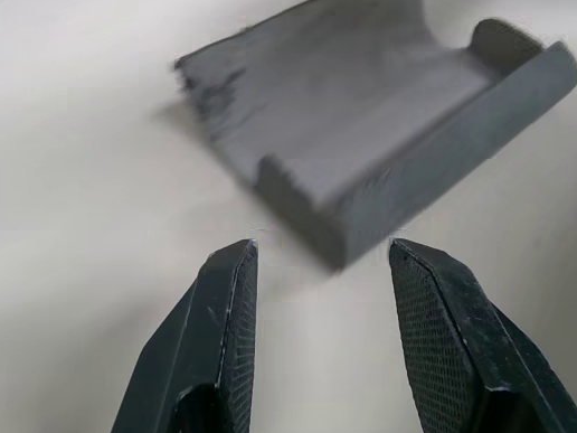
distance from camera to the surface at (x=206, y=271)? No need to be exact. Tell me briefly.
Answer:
Looking through the camera, the surface at (x=206, y=271) is about 8cm away.
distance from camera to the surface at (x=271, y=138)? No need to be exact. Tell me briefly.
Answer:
Looking through the camera, the surface at (x=271, y=138) is about 21cm away.
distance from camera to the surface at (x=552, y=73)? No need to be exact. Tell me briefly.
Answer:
Looking through the camera, the surface at (x=552, y=73) is about 20cm away.
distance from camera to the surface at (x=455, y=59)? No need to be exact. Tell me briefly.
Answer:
Looking through the camera, the surface at (x=455, y=59) is about 24cm away.
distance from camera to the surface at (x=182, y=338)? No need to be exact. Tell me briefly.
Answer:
Looking through the camera, the surface at (x=182, y=338) is about 7cm away.
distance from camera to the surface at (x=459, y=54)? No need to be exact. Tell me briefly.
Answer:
Looking through the camera, the surface at (x=459, y=54) is about 24cm away.
